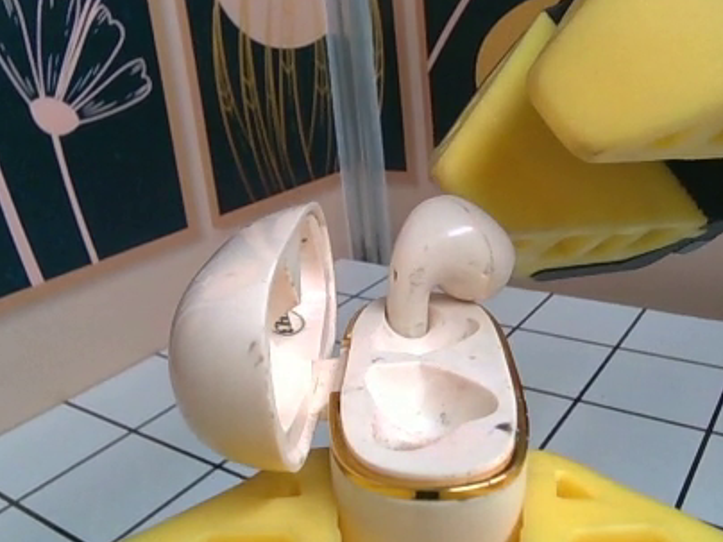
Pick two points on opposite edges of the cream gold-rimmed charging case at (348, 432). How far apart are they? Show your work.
Actual size ≈ 3.4 cm
Edges: (203, 441), (526, 423)
Size in the image = √((526 − 203)² + (441 − 423)²) = 324 px
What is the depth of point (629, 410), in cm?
54.8
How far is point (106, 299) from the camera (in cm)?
65.5
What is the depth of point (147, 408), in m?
0.606
